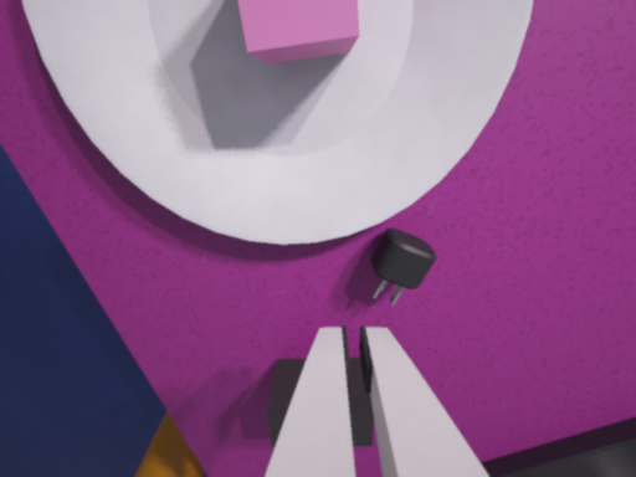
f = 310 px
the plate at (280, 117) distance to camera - 170 millimetres
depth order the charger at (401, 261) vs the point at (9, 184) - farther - the point at (9, 184)
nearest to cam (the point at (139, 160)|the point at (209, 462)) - the point at (139, 160)
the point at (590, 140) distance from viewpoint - 176 millimetres
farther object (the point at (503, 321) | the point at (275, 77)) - the point at (503, 321)
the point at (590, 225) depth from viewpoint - 197 millimetres
